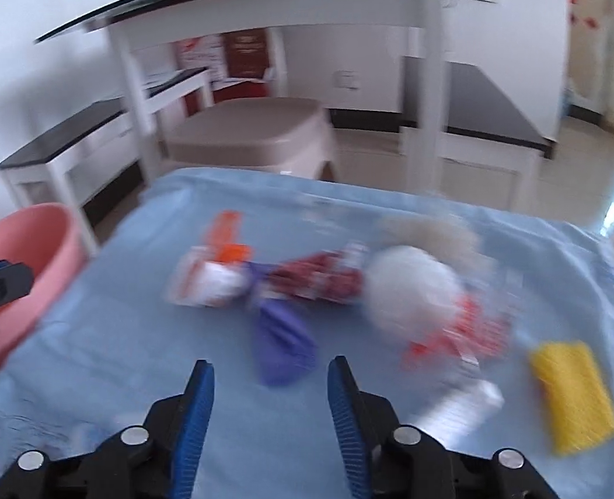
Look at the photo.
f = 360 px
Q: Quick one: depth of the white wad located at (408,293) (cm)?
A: 20.3
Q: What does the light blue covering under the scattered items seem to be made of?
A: It seems to be made of fabric.
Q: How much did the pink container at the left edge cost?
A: The photo doesn't show what it cost, so I can't tell.
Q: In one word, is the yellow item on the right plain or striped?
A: Plain
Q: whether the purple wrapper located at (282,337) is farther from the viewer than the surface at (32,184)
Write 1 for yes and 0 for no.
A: 0
